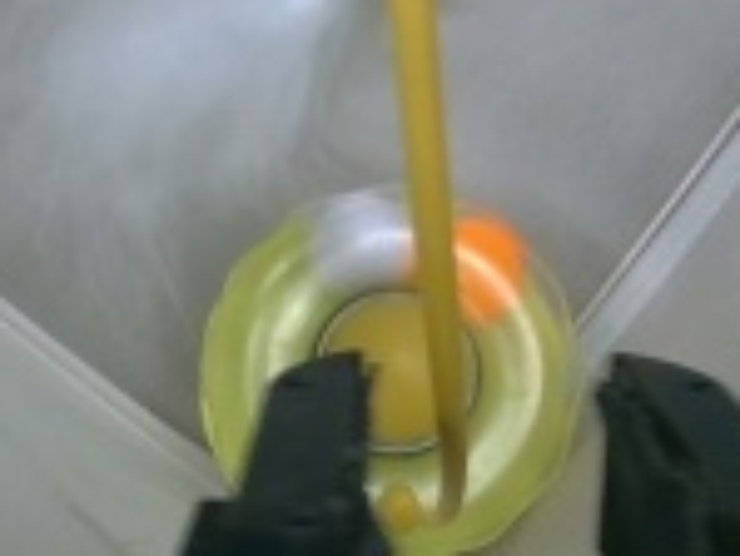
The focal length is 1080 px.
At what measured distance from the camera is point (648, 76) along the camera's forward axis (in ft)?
0.988

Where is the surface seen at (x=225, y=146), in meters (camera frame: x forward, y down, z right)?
(0.295, -0.035, -0.038)

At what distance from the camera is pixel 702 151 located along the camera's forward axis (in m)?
0.301

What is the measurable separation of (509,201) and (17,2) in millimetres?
142

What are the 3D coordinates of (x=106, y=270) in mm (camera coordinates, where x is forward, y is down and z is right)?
(292, -2, -70)

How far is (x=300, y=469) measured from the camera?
8.8 centimetres

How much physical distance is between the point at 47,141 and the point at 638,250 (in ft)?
0.533

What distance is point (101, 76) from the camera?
29.5 centimetres

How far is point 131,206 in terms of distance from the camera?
11.55 inches

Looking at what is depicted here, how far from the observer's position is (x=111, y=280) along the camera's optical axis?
0.958 feet

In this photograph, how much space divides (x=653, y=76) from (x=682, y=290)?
6.6 centimetres

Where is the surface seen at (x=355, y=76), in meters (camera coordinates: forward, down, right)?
(0.298, -0.054, -0.004)

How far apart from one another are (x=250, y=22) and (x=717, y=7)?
5.04 inches

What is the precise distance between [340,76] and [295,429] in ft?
0.699

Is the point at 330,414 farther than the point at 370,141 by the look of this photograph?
No

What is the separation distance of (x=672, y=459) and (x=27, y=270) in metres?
0.234

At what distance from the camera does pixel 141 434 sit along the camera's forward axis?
0.286m

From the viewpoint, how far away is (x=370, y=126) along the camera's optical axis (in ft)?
0.974

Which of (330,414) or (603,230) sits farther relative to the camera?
(603,230)

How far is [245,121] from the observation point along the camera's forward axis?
0.296 metres
